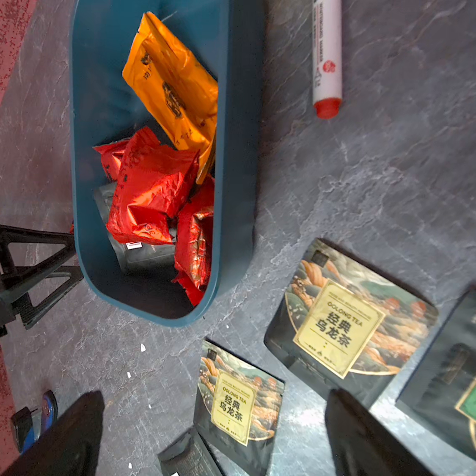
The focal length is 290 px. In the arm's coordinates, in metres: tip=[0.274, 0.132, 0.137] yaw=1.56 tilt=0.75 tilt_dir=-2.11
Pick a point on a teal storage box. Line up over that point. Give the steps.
Teal storage box: pixel (238, 130)
Spot straight below the gripper: (328, 312)
Offset right in the image ≈ -0.043 m
Offset up in the image ≈ 0.107 m
Image right, in the arm's axes = (cos(yaw), sin(yaw)) = (cos(1.56), sin(1.56)) = (0.011, 1.000)
Image up, in the arm's axes = (-sin(yaw), cos(yaw)) = (-1.000, 0.011)
Move = offset right · image right + offset up · image up = -0.043 · (0.011, 1.000) + 0.107 · (-1.000, 0.011) = (-0.107, -0.042) m
Goal = tip + move = (0.274, 0.132) + (-0.107, -0.042) = (0.167, 0.090) m
Length of the move = √((-0.107)² + (-0.042)²) = 0.115 m
Lined up to begin with (within 0.02 m)? 0.115 ≥ 0.02, so no
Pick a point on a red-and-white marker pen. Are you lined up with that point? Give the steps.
Red-and-white marker pen: pixel (327, 56)
Spot straight below the gripper: (328, 312)
Offset right in the image ≈ -0.005 m
Offset up in the image ≈ 0.146 m
Image right, in the arm's axes = (cos(yaw), sin(yaw)) = (cos(1.56), sin(1.56)) = (0.011, 1.000)
Image up, in the arm's axes = (-sin(yaw), cos(yaw)) = (-1.000, 0.011)
Move = offset right · image right + offset up · image up = -0.005 · (0.011, 1.000) + 0.146 · (-1.000, 0.011) = (-0.146, -0.003) m
Goal = tip + move = (0.274, 0.132) + (-0.146, -0.003) = (0.128, 0.129) m
Length of the move = √((-0.146)² + (-0.003)²) = 0.146 m
Lined up (within 0.02 m)? 0.146 ≥ 0.02, so no
